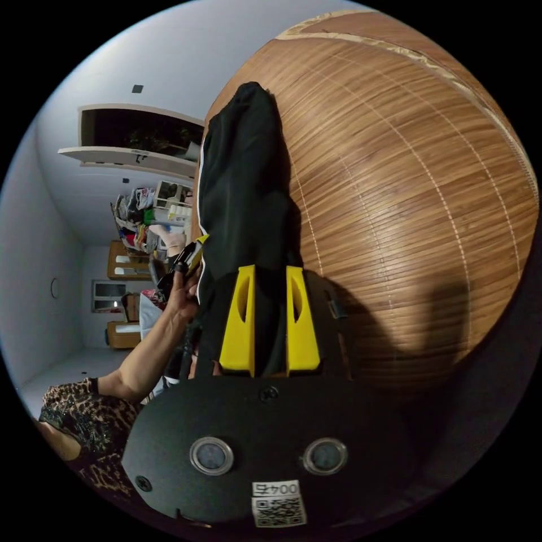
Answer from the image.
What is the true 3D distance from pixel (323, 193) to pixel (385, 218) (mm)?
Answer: 79
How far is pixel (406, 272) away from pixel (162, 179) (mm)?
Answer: 3044
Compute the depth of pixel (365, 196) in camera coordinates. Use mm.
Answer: 130
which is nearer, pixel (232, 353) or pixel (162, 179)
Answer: pixel (232, 353)
